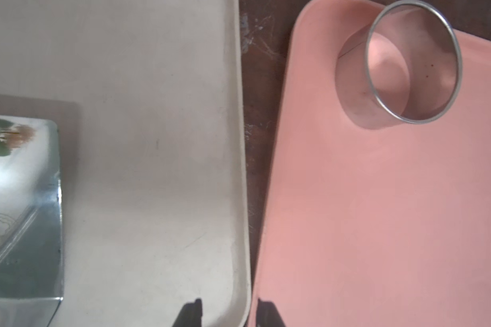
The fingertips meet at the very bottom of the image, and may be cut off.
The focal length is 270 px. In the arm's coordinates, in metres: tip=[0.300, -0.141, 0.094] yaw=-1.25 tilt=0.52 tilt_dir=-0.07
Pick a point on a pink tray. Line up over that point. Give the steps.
Pink tray: pixel (408, 312)
Going straight down, the gripper lands at: (201, 249)
Gap right in the image ~ 0.159 m
Gap up in the image ~ -0.056 m
Image right, in the arm's axes = (cos(yaw), sin(yaw)) = (cos(-1.25), sin(-1.25)) = (0.315, -0.949)
Image up, in the arm's axes = (-sin(yaw), cos(yaw)) = (0.949, 0.315)
Move = gap right * image right + gap up * image up = 0.159 * (0.315, -0.949) + (-0.056) * (0.949, 0.315) = (-0.003, -0.169) m
New position = tip + move = (0.300, -0.141) + (-0.003, -0.169) = (0.297, -0.310) m
Length of the move = sqrt((-0.003)**2 + (-0.169)**2) = 0.169 m
Already lined up (within 0.02 m)? 0.169 >= 0.02, so no
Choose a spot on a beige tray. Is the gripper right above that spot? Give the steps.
Beige tray: pixel (76, 26)
Going straight down, the gripper lands at: (201, 249)
Gap right in the image ~ -0.073 m
Gap up in the image ~ 0.129 m
Image right, in the arm's axes = (cos(yaw), sin(yaw)) = (cos(-1.25), sin(-1.25)) = (0.315, -0.949)
Image up, in the arm's axes = (-sin(yaw), cos(yaw)) = (0.949, 0.315)
Move = gap right * image right + gap up * image up = -0.073 * (0.315, -0.949) + 0.129 * (0.949, 0.315) = (0.099, 0.110) m
New position = tip + move = (0.300, -0.141) + (0.099, 0.110) = (0.399, -0.031) m
Length of the move = sqrt(0.099**2 + 0.110**2) = 0.148 m
Lined up (within 0.02 m)? 0.148 >= 0.02, so no
